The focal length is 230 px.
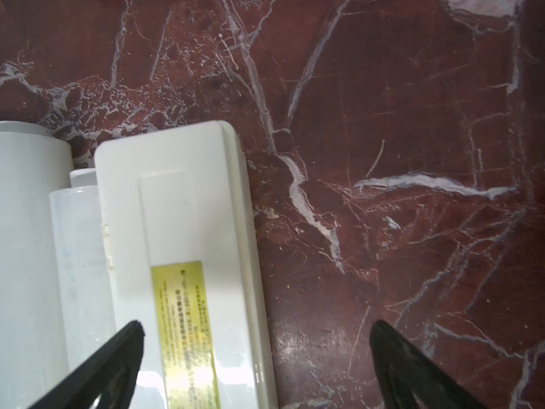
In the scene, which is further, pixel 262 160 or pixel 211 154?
pixel 262 160

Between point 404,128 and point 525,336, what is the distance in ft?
0.635

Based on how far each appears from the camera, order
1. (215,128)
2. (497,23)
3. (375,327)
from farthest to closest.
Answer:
(497,23)
(215,128)
(375,327)

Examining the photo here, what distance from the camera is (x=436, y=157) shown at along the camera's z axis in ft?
0.698

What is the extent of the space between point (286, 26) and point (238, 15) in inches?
1.85

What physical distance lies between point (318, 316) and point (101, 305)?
0.175 meters

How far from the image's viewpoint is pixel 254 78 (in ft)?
0.701

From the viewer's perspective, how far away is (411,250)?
0.214m

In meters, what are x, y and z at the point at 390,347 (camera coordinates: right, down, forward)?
(0.039, 0.045, 0.082)

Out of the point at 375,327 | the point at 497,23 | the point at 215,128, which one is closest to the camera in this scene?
the point at 375,327

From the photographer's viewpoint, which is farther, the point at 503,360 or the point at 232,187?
the point at 503,360

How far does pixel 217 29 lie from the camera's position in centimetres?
21.4

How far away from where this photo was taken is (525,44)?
21.1 centimetres

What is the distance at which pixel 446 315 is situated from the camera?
214mm

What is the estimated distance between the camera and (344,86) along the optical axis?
213mm

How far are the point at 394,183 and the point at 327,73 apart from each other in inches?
4.39

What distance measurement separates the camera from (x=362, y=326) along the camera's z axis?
0.215 meters

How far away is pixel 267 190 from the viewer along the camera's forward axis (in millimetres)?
215

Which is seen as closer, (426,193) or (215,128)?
(215,128)

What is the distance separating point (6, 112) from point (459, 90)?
0.441 meters

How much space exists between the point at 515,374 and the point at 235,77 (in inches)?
13.58

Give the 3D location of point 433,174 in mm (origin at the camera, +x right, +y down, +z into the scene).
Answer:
(140, -25, 213)

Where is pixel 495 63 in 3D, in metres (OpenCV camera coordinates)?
(0.191, -0.113, 0.211)
